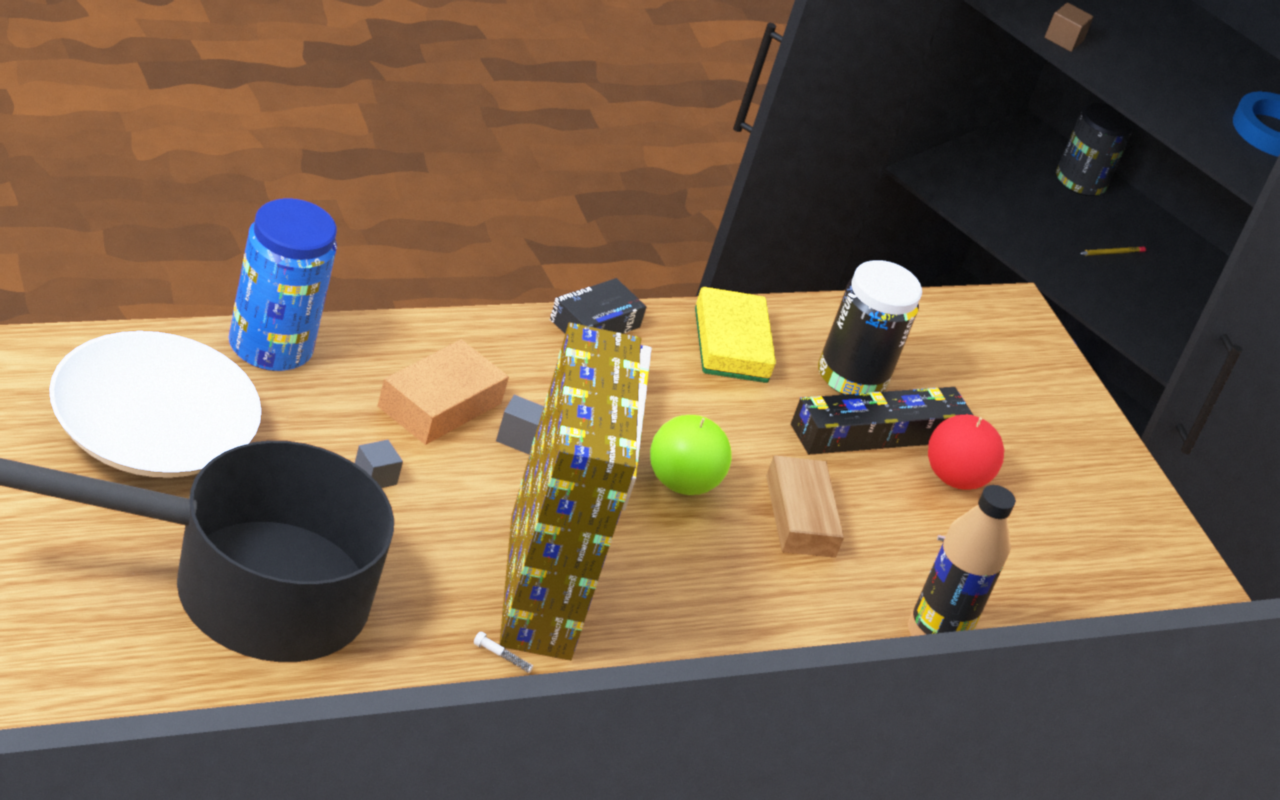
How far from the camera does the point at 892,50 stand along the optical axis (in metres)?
3.422

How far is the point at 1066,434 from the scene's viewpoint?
273.3cm

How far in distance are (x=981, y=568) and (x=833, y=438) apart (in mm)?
280

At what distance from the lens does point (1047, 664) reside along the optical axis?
2.054 meters

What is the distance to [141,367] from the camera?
2.441 m

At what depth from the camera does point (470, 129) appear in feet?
13.148

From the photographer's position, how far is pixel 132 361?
2439 mm

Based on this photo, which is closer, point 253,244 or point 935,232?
point 253,244

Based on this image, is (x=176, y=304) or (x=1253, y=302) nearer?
(x=1253, y=302)

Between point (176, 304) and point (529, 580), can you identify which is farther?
point (176, 304)

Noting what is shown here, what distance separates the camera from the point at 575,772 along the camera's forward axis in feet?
6.353

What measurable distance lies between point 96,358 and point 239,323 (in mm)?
139

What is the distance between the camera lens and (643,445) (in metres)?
2.557

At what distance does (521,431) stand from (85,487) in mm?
464

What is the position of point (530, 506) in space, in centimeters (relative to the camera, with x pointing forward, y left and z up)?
(229.3, 9.3, -9.0)

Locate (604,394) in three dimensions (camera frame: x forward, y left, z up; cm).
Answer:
(223.3, 2.9, 0.5)

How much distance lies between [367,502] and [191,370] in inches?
10.08
